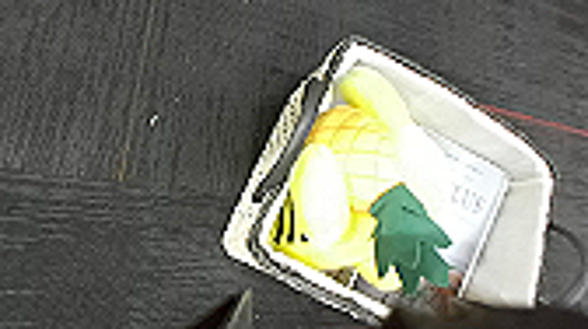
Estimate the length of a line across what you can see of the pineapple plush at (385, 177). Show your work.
True size ≈ 18.4 cm
Endpoints: (356, 269), (406, 112)
Apparent size = √((406 − 356)² + (269 − 112)²) = 165 px
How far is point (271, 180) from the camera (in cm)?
30.2
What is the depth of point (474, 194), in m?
0.48
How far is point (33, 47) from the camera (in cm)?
40.5
